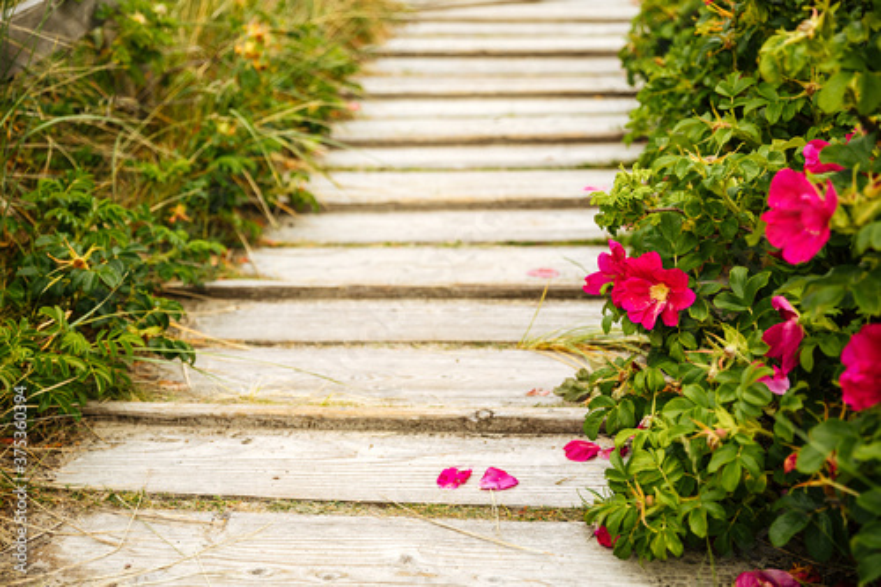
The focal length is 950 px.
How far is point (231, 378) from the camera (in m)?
1.163
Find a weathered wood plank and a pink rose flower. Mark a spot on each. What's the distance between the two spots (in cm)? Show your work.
Weathered wood plank: pixel (356, 552), depth ~ 89.8 cm
Pink rose flower: pixel (799, 215), depth ~ 75.2 cm
Gap across the image ~ 47.6 cm
Depth gap = 89.8 - 75.2 = 14.6 cm
Total distance = sqrt(gap across the image**2 + depth gap**2) = sqrt(47.6**2 + 14.6**2) = 49.8 cm
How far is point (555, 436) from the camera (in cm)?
105.2
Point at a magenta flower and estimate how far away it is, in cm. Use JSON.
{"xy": [783, 344], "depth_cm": 83.7}
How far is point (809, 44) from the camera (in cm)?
75.8
